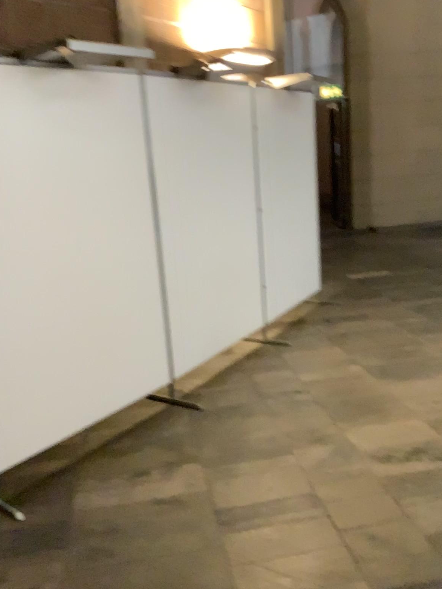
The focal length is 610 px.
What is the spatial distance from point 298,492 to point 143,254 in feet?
5.14

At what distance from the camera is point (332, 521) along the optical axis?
2473 mm

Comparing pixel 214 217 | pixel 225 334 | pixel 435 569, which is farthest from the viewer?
pixel 225 334

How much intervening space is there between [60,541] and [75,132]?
187cm

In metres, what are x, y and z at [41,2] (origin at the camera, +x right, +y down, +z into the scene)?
(-0.93, -1.51, 3.13)

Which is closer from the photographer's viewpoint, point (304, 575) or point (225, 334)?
point (304, 575)

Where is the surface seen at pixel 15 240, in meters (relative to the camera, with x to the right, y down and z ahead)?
(-0.94, -0.25, 2.79)

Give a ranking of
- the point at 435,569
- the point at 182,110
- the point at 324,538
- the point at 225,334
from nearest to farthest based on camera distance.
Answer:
the point at 435,569, the point at 324,538, the point at 182,110, the point at 225,334

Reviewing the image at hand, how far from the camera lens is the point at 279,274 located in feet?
16.3

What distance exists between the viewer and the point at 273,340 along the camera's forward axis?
4757mm

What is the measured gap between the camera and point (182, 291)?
380 centimetres

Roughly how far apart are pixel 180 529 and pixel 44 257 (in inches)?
54.7

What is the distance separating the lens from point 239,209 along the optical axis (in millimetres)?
4335

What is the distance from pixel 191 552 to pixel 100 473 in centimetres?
82

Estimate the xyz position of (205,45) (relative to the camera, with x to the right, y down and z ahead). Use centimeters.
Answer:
(-11, -180, 434)

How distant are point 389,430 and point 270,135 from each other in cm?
253

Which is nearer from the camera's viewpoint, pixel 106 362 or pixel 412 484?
pixel 412 484

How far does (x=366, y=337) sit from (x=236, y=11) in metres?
2.79

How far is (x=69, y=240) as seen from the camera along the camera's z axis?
3037mm

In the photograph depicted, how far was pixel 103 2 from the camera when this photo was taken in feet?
11.4

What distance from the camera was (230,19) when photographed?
471cm

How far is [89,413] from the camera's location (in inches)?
127

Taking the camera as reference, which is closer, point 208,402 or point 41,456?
point 41,456
